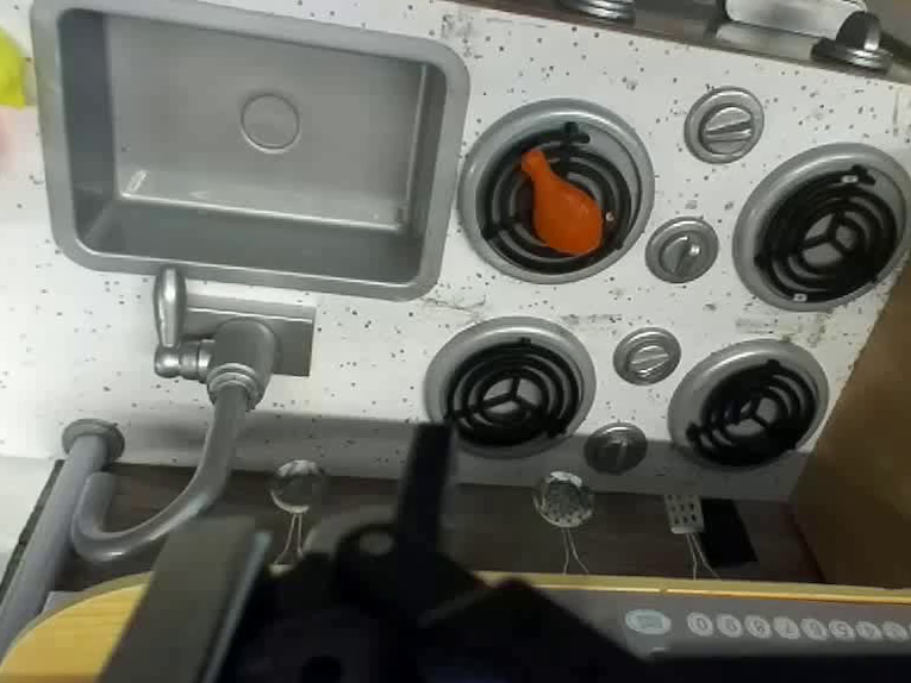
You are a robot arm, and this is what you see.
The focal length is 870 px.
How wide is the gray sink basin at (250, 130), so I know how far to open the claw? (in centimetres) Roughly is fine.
Approx. 17 cm

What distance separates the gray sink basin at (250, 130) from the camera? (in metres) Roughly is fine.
Approx. 0.61 m

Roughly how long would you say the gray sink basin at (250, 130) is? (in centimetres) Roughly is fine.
Approx. 25 cm

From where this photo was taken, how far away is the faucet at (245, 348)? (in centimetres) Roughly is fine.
Approx. 57 cm

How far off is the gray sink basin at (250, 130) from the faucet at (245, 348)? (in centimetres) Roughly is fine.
Approx. 16 cm

